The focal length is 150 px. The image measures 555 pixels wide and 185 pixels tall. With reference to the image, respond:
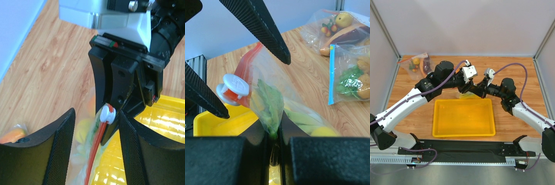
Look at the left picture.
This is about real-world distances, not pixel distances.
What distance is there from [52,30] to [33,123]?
38.3 cm

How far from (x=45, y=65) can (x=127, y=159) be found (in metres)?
0.535

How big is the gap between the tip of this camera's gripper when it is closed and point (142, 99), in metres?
0.065

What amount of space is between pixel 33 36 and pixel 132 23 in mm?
628

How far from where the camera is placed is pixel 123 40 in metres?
0.134

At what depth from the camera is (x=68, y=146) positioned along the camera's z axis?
113mm

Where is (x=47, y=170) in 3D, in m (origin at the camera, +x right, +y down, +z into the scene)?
(-0.021, 0.035, 0.068)

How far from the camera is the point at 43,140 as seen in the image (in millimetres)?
76

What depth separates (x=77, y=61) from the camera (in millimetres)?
551

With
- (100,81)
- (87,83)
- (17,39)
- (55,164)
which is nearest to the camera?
(55,164)

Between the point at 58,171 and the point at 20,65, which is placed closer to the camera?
the point at 58,171

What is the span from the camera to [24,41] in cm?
64.6

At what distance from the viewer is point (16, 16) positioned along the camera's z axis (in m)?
0.613

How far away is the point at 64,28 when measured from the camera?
62.0 cm

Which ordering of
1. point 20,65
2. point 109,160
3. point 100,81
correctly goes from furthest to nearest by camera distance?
1. point 20,65
2. point 109,160
3. point 100,81

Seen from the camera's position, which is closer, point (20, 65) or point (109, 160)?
point (109, 160)

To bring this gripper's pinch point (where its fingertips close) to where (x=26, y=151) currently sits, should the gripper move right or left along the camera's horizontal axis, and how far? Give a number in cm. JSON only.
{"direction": "left", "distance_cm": 2.6}

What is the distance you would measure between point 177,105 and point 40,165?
40.7 centimetres

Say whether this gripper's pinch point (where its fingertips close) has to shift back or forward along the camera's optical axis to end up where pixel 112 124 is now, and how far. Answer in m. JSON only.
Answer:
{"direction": "forward", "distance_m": 0.034}

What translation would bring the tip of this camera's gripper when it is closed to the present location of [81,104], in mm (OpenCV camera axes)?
(-41, 19, 340)

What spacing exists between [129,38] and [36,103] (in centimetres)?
46.6

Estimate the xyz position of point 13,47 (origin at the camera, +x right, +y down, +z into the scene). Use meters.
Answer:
(-0.330, -0.187, 0.636)

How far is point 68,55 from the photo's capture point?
56.9 cm

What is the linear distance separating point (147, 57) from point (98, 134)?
0.083m

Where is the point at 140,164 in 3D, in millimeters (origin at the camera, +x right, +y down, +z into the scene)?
(24, 36, 74)

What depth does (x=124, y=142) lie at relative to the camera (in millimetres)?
114
